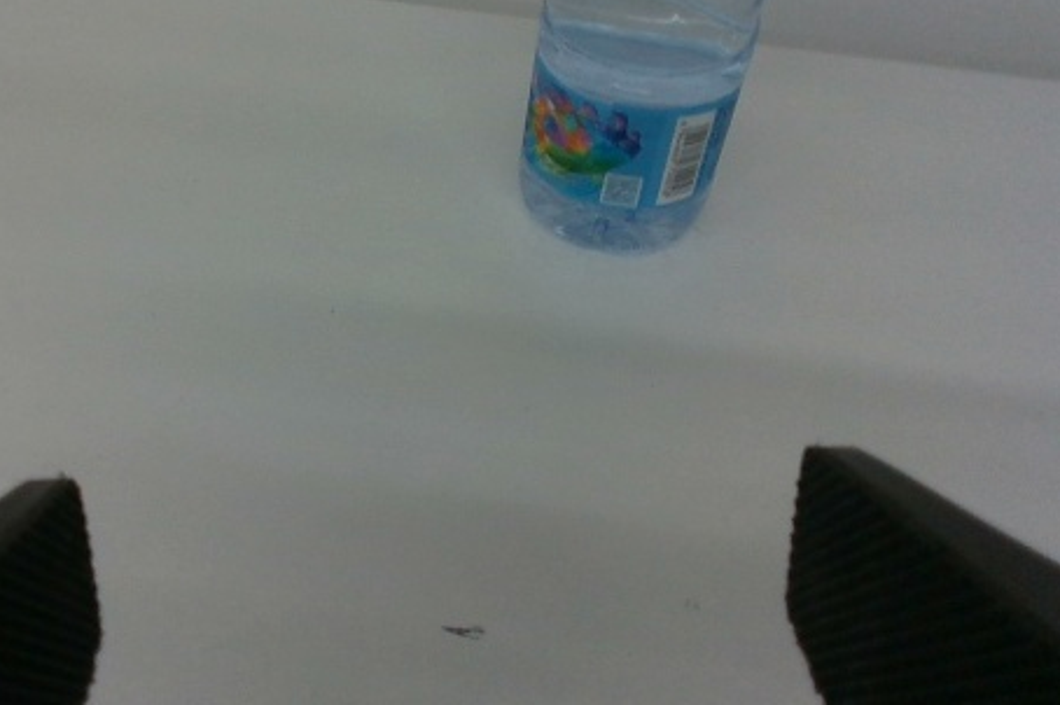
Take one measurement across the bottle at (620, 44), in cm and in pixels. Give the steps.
Real span ≈ 6.8 cm
Edge pixels: (537, 29), (746, 69)
Span in pixels = √((746 − 537)² + (69 − 29)²) = 213 px
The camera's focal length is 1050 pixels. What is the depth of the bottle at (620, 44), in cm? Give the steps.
Depth = focal length × real span / span in pixels = 1050 × 6.8 / 213 = 33.5 cm
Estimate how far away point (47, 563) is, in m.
0.107
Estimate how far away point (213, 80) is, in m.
0.454
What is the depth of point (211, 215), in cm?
38.3
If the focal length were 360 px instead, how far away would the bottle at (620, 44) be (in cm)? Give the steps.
Depth = focal length × real span / span in pixels = 360 × 6.8 / 213 = 11.5 cm
